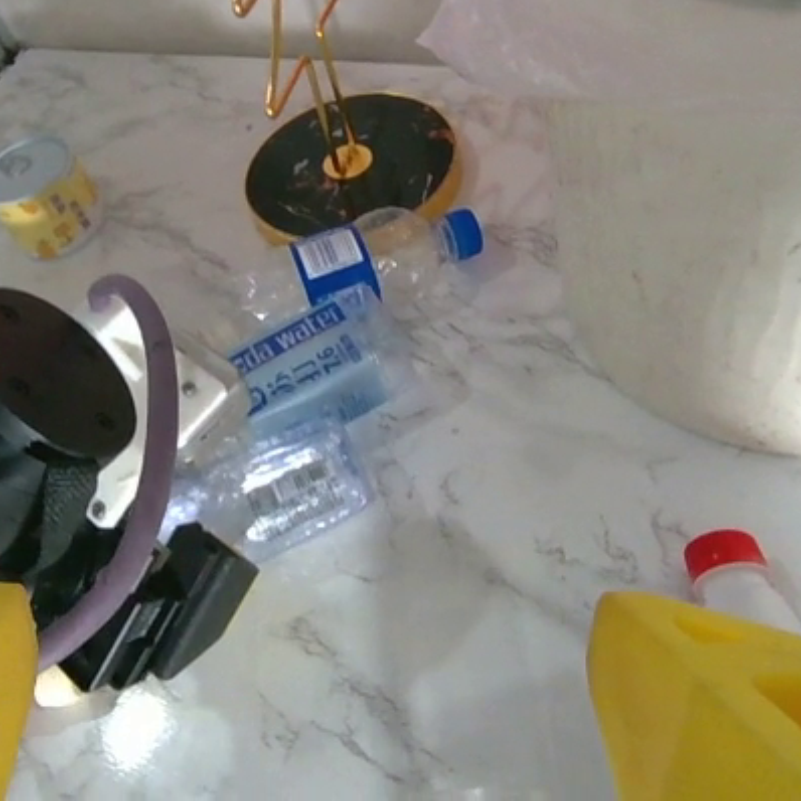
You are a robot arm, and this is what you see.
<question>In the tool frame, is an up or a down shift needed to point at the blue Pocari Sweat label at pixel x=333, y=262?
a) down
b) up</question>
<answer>a</answer>
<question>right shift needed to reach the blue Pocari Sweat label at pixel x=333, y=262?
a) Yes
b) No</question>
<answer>a</answer>
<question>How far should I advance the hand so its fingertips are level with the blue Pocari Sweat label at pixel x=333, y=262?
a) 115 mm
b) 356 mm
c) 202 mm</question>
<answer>b</answer>
